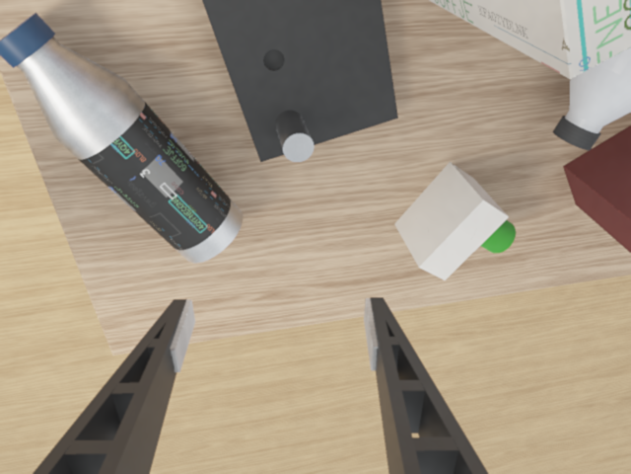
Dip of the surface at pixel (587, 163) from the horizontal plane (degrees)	90
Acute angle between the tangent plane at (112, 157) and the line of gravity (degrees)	89
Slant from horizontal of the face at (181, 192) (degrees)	32
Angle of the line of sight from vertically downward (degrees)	38
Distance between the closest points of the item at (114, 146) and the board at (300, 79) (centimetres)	3
